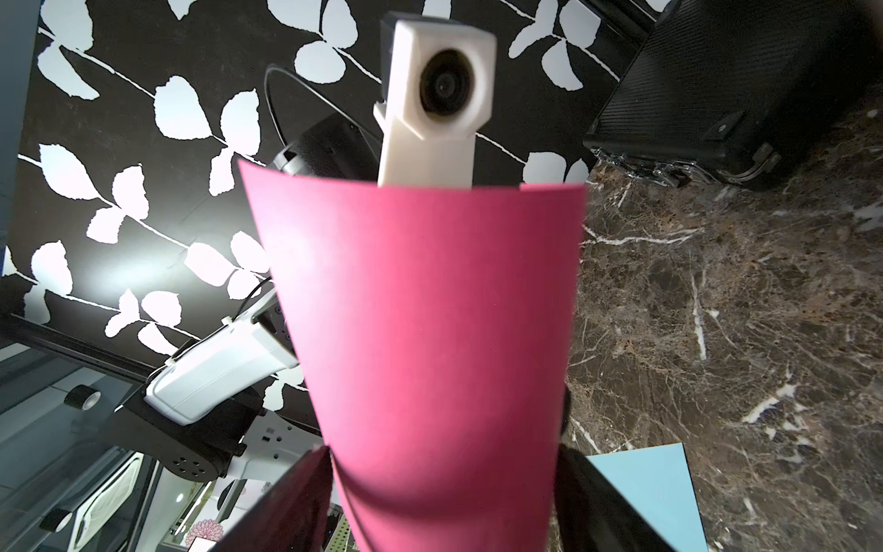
For the light blue paper located at (648, 474), the stationary target, which direction must the pink paper located at (427, 282) be moved horizontally in the image? -> right
Is the black case located at (743, 75) at a distance of at most 20 cm from the gripper's fingertips, in a straight line? -> no
Should the pink paper located at (427, 282) go down or up in the frame in order to reach the black case located at (743, 75)? -> up
From the light blue paper located at (648, 474), is the black case located at (743, 75) down or up in the frame? -> up
Would a 24 cm advance of the gripper leave its fingertips short of the spot where they're even with the light blue paper located at (648, 474)? -> no
